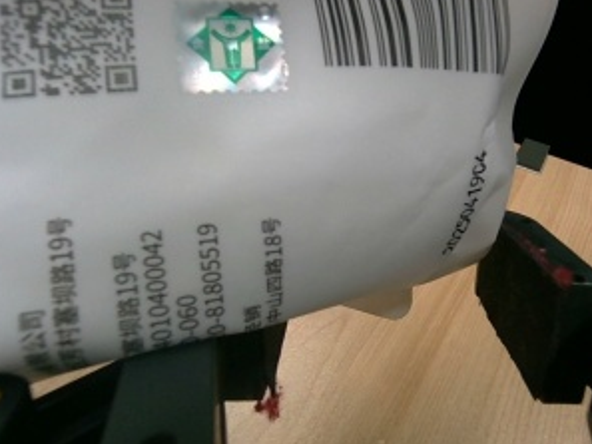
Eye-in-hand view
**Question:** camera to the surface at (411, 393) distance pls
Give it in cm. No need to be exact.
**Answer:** The camera is 16 centimetres from the surface at (411, 393).

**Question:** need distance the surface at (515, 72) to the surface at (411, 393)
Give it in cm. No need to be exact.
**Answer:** Straight line: 14 centimetres.

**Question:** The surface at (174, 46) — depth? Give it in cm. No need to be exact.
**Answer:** 5 centimetres or so.

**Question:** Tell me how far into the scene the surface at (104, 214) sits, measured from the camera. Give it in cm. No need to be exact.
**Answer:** Approximately 5 centimetres.

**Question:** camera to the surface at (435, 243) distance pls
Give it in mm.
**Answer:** Roughly 65 millimetres from the viewpoint.

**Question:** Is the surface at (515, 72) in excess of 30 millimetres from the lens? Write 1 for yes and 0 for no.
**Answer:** 1

